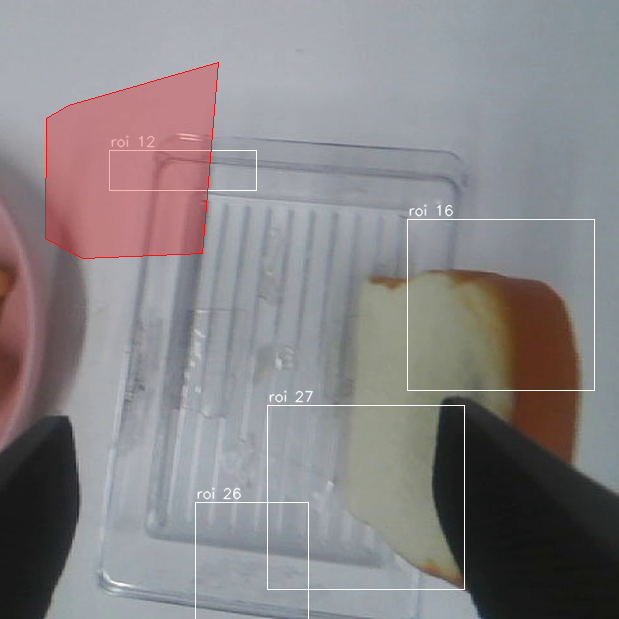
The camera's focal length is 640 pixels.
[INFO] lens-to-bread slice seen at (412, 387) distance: 23.4cm
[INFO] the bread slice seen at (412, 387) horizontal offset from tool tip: 6.3cm to the right
